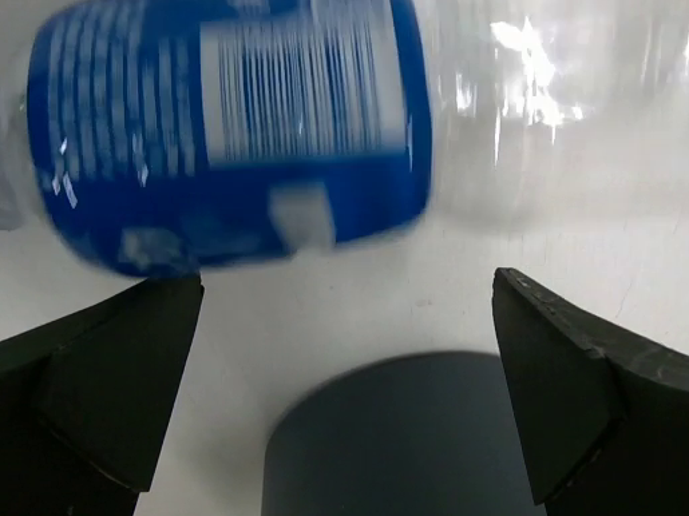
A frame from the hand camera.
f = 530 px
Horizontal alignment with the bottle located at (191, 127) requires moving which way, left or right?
Left.
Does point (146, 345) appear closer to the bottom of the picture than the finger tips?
Yes.
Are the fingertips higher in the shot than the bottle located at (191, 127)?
No.
